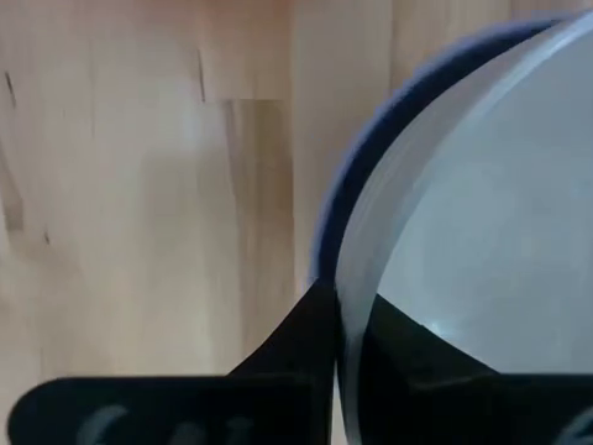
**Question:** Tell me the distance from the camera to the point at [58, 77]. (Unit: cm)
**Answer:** 16.7 cm.

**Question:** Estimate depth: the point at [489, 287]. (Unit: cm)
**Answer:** 12.8 cm.

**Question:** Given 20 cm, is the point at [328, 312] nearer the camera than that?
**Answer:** Yep.

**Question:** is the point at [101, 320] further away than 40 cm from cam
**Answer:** Nope.

